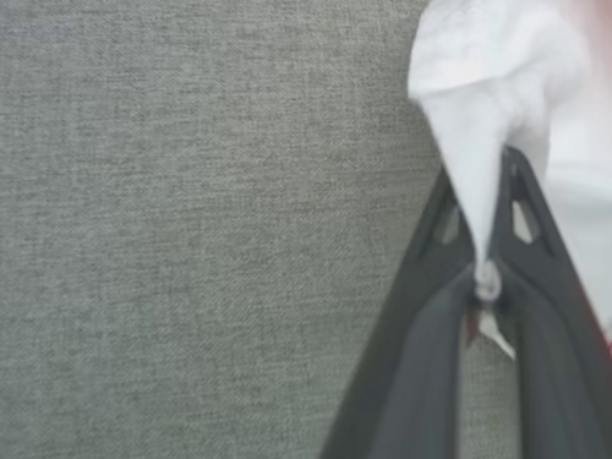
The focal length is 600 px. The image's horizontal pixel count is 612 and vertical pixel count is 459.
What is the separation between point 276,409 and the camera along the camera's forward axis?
0.499ft

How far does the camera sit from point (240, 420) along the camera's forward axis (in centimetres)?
15.2

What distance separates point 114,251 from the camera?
6.18 inches

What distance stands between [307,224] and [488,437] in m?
0.069

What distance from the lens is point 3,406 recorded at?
153 millimetres

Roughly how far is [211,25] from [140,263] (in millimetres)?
64

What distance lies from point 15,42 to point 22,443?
3.71 inches

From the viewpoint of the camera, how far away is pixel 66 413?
152mm

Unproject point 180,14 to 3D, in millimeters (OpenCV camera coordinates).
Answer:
(-34, -58, 168)

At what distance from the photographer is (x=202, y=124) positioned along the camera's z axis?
16.2 cm

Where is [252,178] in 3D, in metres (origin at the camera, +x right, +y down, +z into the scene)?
(-0.013, -0.013, 0.160)

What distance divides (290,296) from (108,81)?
7.2 centimetres

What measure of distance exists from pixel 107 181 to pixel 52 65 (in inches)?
1.35

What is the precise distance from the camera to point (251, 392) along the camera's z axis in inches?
6.00

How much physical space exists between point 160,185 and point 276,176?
0.027 metres

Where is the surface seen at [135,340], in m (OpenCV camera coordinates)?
(-0.037, 0.024, 0.154)

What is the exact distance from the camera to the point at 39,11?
0.168 m

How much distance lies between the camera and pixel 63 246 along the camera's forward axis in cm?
15.7
